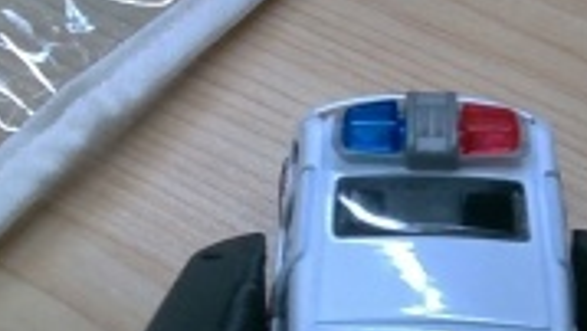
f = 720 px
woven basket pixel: woven basket not visible
